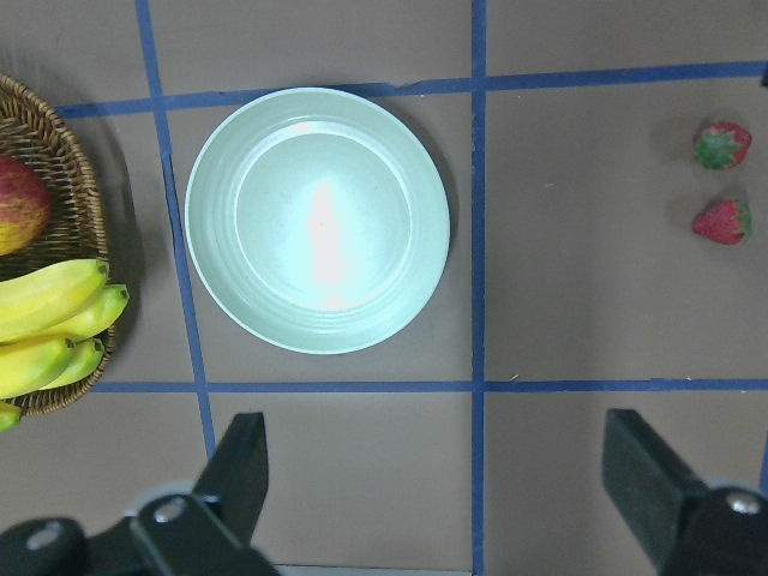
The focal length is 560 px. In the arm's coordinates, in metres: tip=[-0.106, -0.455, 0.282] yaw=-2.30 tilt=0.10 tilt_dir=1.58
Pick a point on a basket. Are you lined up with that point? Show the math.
Basket: pixel (36, 137)
Going straight down, the gripper lands at: (442, 243)
Offset right in the picture ≈ -0.311 m
Offset up in the picture ≈ 0.081 m
Picture right, in the arm's axes = (cos(yaw), sin(yaw)) = (cos(-2.30), sin(-2.30)) = (-0.666, -0.746)
Picture up, in the arm's axes = (-sin(yaw), cos(yaw)) = (0.746, -0.666)
Move = offset right × picture right + offset up × picture up = -0.311 × (-0.666, -0.746) + 0.081 × (0.746, -0.666) = (0.268, 0.178) m
Target = tip + move = (-0.106, -0.455) + (0.268, 0.178) = (0.162, -0.277) m
Length of the move = √(0.268² + 0.178²) = 0.322 m
Lined up (within 0.02 m)? 0.322 ≥ 0.02, so no
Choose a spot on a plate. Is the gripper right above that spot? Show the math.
Plate: pixel (316, 207)
Going straight down, the gripper lands at: (442, 243)
Offset right in the picture ≈ -0.096 m
Offset up in the picture ≈ 0.025 m
Picture right, in the arm's axes = (cos(yaw), sin(yaw)) = (cos(-2.30), sin(-2.30)) = (-0.666, -0.746)
Picture up, in the arm's axes = (-sin(yaw), cos(yaw)) = (0.746, -0.666)
Move = offset right × picture right + offset up × picture up = -0.096 × (-0.666, -0.746) + 0.025 × (0.746, -0.666) = (0.083, 0.055) m
Target = tip + move = (-0.106, -0.455) + (0.083, 0.055) = (-0.023, -0.400) m
Length of the move = √(0.083² + 0.055²) = 0.100 m
Lined up (within 0.02 m)? 0.100 ≥ 0.02, so no
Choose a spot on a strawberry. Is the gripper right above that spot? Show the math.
Strawberry: pixel (721, 144)
Going straight down, the gripper lands at: (442, 243)
Offset right in the picture ≈ 0.185 m
Offset up in the picture ≈ 0.067 m
Picture right, in the arm's axes = (cos(yaw), sin(yaw)) = (cos(-2.30), sin(-2.30)) = (-0.666, -0.746)
Picture up, in the arm's axes = (-sin(yaw), cos(yaw)) = (0.746, -0.666)
Move = offset right × picture right + offset up × picture up = 0.185 × (-0.666, -0.746) + 0.067 × (0.746, -0.666) = (-0.073, -0.183) m
Target = tip + move = (-0.106, -0.455) + (-0.073, -0.183) = (-0.179, -0.638) m
Length of the move = √((-0.073)² + (-0.183)²) = 0.197 m
Lined up (within 0.02 m)? 0.197 ≥ 0.02, so no
